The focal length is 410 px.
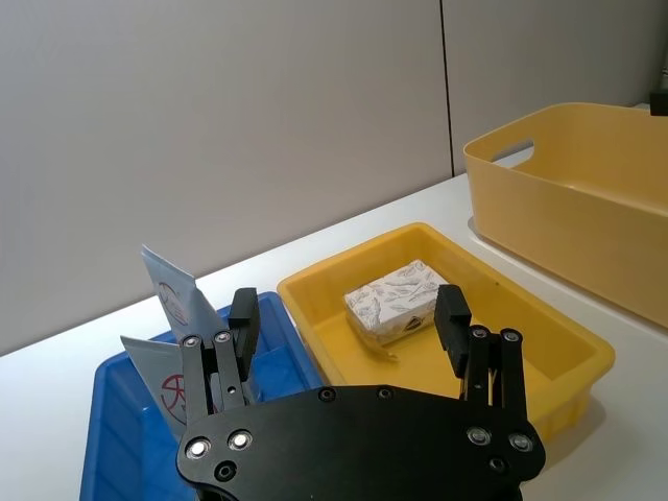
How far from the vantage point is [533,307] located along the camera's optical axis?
1.114 ft

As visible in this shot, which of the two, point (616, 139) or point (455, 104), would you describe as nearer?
point (616, 139)

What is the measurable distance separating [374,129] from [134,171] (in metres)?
0.336

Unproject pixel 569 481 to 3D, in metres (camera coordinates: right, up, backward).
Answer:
(0.169, -0.165, -0.291)

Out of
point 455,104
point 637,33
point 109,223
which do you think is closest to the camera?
point 109,223

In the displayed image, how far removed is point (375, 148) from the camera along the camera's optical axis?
0.629 meters

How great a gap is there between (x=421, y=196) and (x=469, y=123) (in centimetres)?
14.9

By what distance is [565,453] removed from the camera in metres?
0.308

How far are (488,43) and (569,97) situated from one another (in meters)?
0.243

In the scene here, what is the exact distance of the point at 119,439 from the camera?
34.8 centimetres

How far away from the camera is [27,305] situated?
49.5cm

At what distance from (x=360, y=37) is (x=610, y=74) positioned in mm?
565

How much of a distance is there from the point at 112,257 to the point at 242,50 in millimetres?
302

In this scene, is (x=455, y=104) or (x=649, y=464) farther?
(x=455, y=104)

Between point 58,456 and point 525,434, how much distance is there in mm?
433

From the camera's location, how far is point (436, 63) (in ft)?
2.009

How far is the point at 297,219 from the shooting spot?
0.621 metres

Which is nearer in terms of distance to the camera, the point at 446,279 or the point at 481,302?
the point at 481,302

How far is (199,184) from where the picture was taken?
0.529 metres

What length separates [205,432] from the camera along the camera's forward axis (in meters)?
0.114

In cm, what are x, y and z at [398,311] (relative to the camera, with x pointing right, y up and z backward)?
(6.4, -5.9, -40.5)

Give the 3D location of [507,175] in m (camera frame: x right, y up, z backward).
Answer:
(0.187, 0.081, -0.438)

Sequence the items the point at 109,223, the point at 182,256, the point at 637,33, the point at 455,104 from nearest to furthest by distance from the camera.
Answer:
1. the point at 109,223
2. the point at 182,256
3. the point at 455,104
4. the point at 637,33
